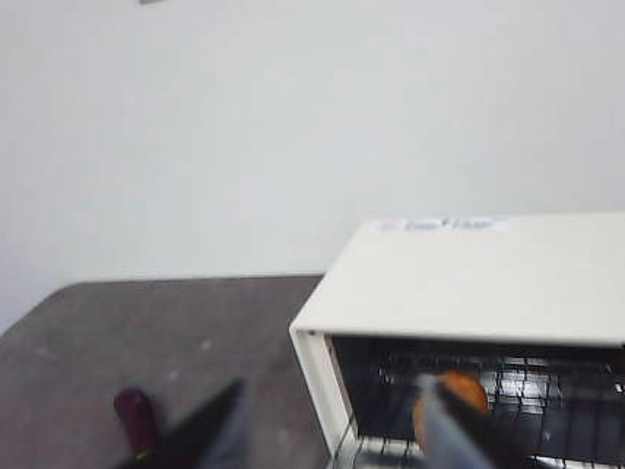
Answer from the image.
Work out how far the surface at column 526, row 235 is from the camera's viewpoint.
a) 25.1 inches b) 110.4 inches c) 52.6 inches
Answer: a
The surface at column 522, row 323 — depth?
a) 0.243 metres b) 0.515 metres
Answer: b
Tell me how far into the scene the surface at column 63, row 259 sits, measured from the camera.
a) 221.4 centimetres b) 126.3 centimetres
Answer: b
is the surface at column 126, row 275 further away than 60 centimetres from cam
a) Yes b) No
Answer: a
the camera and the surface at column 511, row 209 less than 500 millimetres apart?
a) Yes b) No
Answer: b
